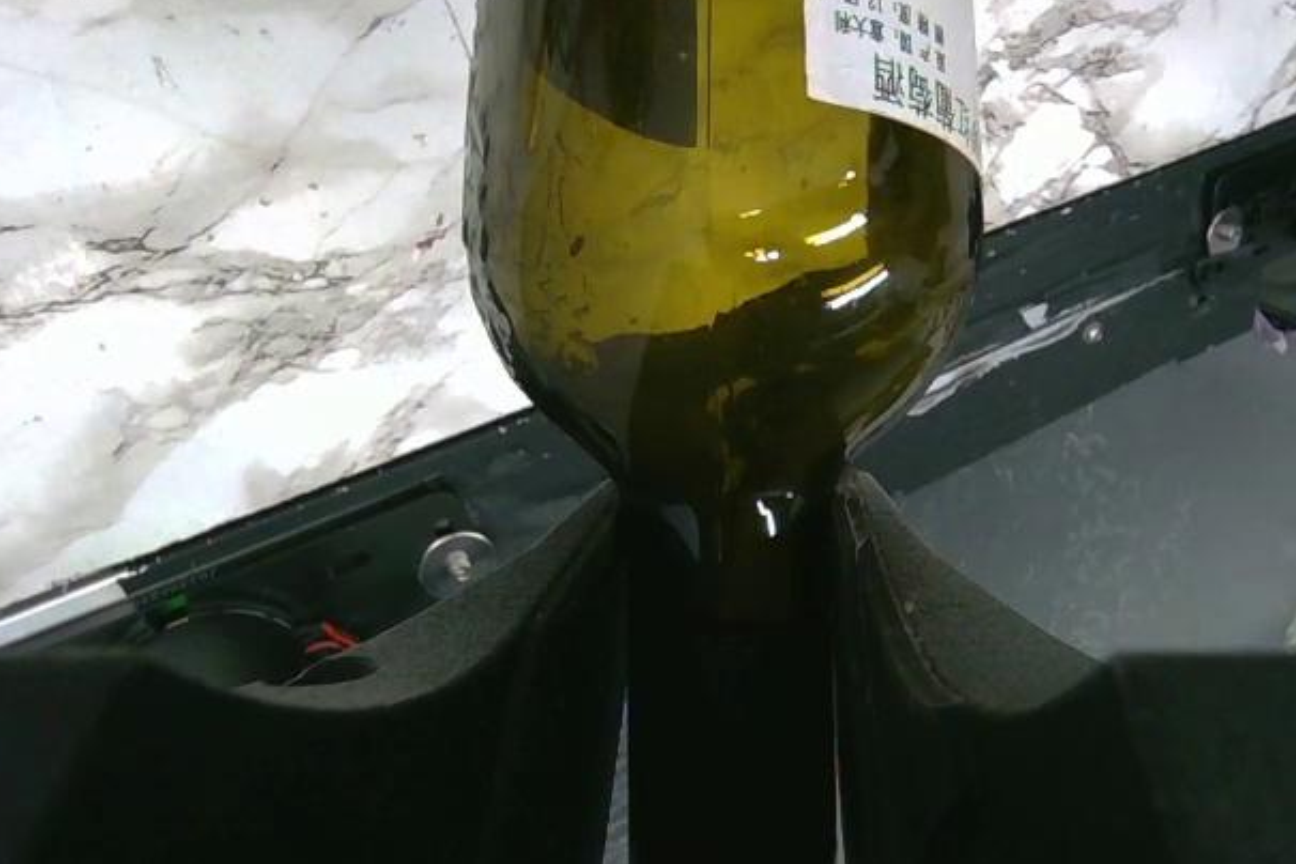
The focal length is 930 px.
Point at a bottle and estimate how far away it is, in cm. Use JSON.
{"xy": [721, 227], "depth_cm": 10.4}
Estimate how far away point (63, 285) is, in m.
0.268
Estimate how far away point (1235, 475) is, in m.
0.632
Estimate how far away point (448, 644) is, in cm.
7.8
